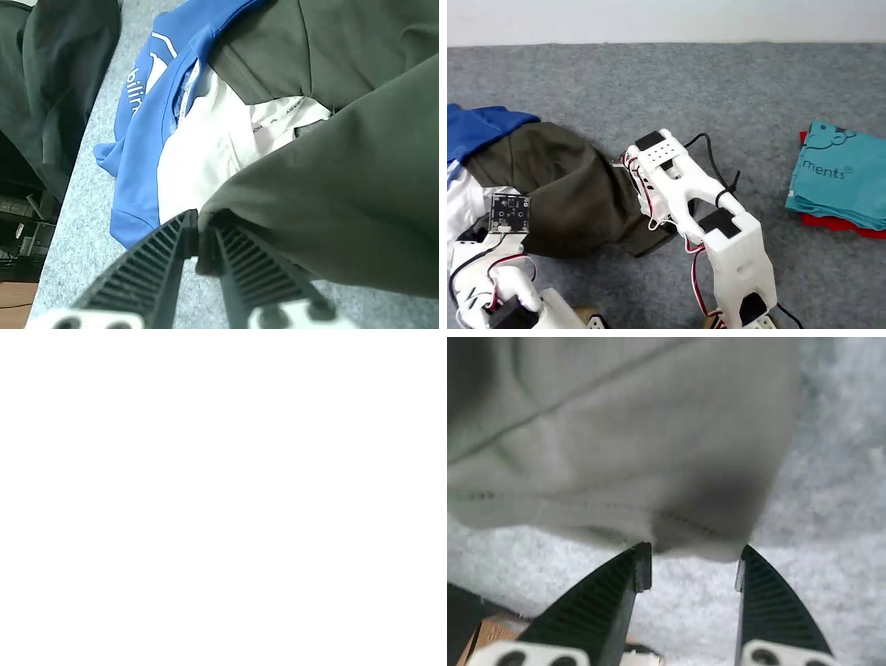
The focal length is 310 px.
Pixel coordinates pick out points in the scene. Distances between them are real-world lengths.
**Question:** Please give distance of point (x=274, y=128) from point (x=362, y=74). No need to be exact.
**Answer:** 63 mm

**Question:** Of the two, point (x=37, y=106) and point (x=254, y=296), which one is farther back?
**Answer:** point (x=37, y=106)

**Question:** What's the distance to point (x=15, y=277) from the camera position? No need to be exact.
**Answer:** 1057 mm

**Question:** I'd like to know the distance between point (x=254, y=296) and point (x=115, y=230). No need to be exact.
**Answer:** 220 mm

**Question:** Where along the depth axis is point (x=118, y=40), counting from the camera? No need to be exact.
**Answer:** 456 mm

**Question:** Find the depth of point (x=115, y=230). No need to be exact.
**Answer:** 279 mm

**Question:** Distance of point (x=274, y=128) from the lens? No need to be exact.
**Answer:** 217 mm

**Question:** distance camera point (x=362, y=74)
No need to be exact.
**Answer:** 192 mm

